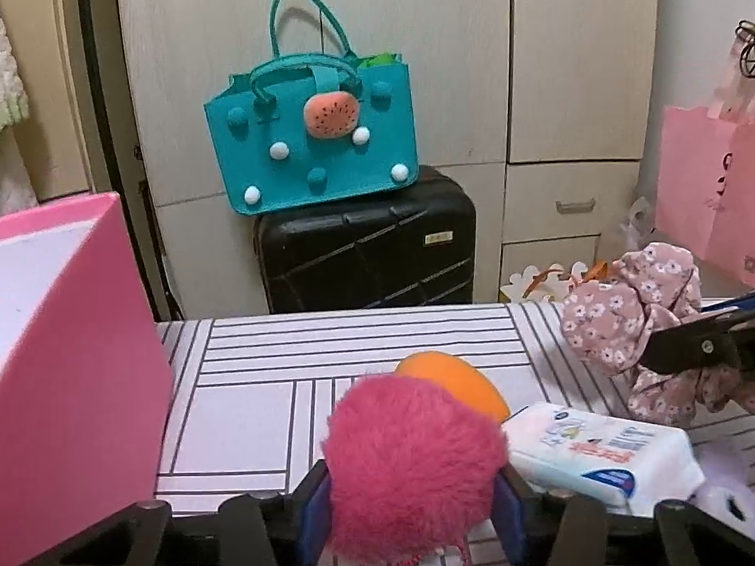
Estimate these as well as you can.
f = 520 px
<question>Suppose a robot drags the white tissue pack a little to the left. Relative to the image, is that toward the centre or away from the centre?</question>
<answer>toward the centre</answer>
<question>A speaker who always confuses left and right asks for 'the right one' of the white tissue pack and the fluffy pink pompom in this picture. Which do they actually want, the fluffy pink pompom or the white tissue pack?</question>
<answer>the fluffy pink pompom</answer>
